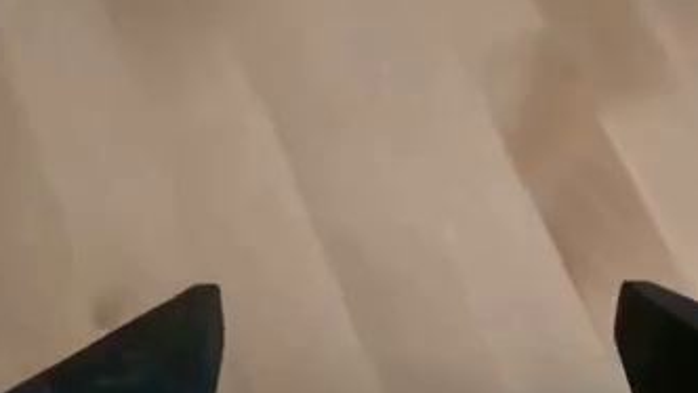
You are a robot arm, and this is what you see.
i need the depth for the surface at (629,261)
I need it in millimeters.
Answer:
The depth is 298 millimeters.
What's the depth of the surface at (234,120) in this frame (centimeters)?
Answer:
About 30.4 centimeters from the camera.
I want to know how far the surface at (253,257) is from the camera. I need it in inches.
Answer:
The surface at (253,257) sits about 11.3 inches away.
